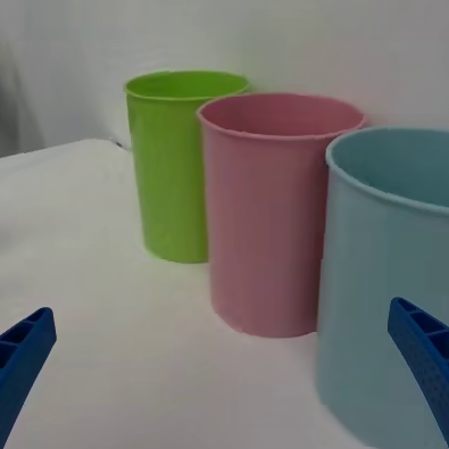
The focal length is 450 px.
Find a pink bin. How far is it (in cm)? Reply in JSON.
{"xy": [269, 209], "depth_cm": 39.8}
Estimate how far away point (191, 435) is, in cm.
36.6
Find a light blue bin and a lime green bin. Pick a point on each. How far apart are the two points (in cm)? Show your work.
Light blue bin: pixel (395, 255), depth ≈ 28.2 cm
Lime green bin: pixel (173, 165), depth ≈ 53.2 cm
Offset across the image ≈ 18.0 cm
Depth offset = 53.2 − 28.2 = 25.0 cm
Straight-line distance = √(offset across the image² + depth offset²) = √(18.0² + 25.0²) = 30.8 cm
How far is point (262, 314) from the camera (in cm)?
45.5
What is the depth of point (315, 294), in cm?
44.9
